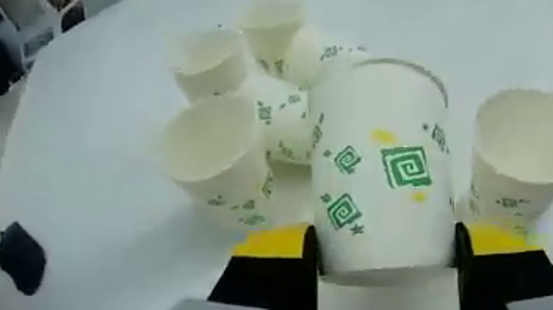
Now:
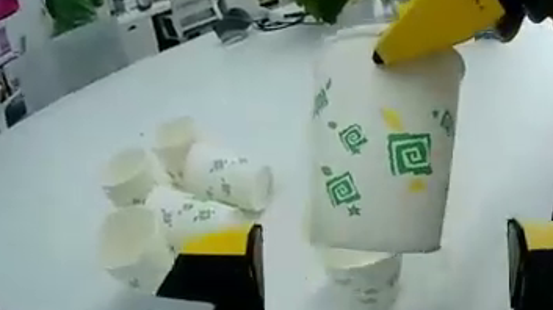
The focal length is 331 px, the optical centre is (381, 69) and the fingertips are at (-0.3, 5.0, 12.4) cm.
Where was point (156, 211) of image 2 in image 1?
[250, 105]
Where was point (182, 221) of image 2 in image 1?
[285, 117]
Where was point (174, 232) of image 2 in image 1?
[274, 130]
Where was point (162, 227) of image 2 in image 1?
[256, 125]
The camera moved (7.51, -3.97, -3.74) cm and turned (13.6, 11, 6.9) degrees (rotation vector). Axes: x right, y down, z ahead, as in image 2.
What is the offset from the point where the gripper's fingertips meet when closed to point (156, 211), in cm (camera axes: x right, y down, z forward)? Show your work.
Same point in image 1: (250, 105)
Lens distortion: too large to triangulate
Depth by eye: about 23.1 cm
Right of the camera: about -20.7 cm
Down from the camera: about 13.0 cm
From the fingertips = (right, down, depth) - fingertips = (-20.7, 13.0, 23.1) - (-0.3, 5.0, 12.4) = (-20.4, 8.0, 10.7) cm
Between the fingers? no
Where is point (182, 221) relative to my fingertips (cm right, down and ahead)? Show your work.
Same point in image 1: (285, 117)
Lens distortion: too large to triangulate
Depth by eye: about 23.2 cm
Right of the camera: about -17.7 cm
Down from the camera: about 13.5 cm
From the fingertips = (right, down, depth) - fingertips = (-17.7, 13.5, 23.2) - (-0.3, 5.0, 12.4) = (-17.4, 8.5, 10.8) cm
Between the fingers? no
